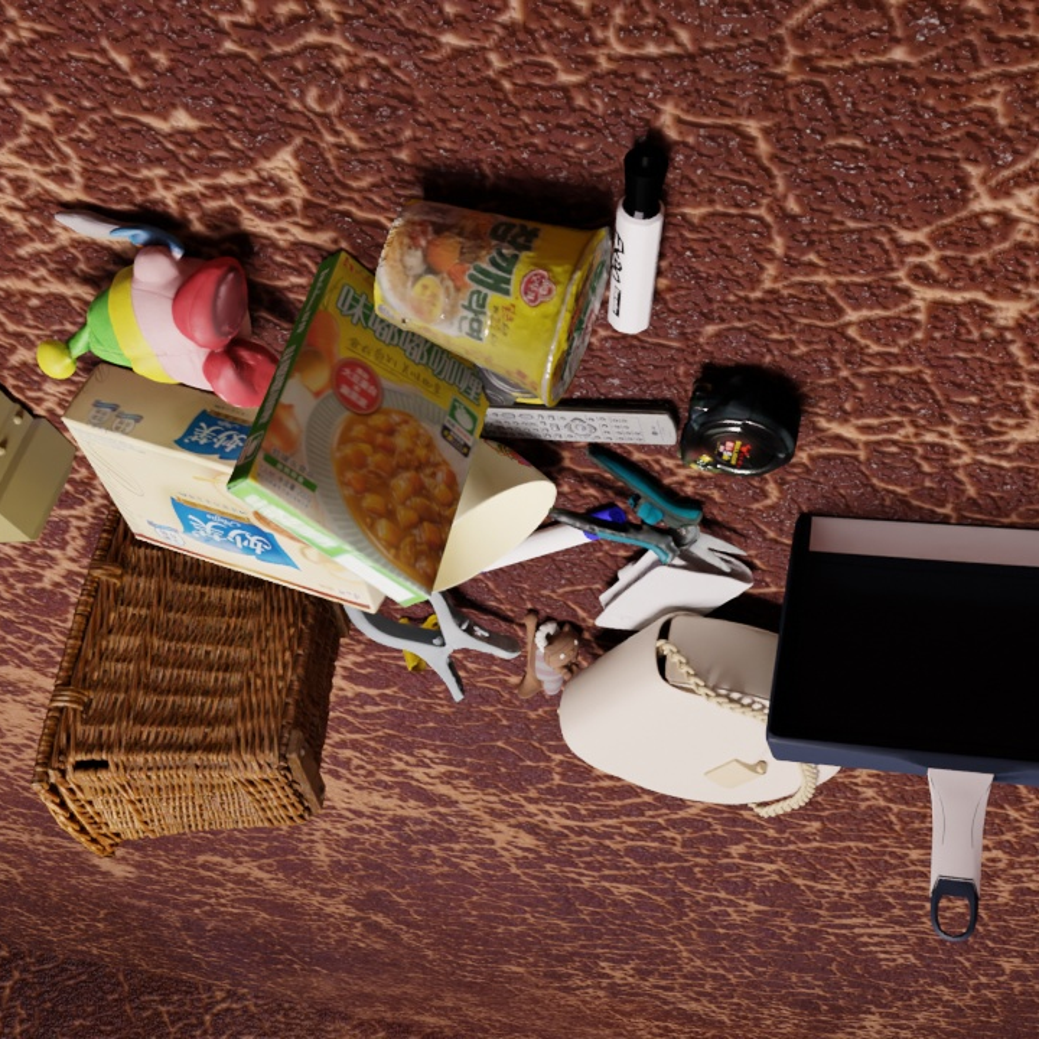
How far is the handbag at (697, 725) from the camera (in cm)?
107.5
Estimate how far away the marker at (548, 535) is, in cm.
98.5
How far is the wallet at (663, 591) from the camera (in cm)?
100.7
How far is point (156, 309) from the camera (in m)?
0.74
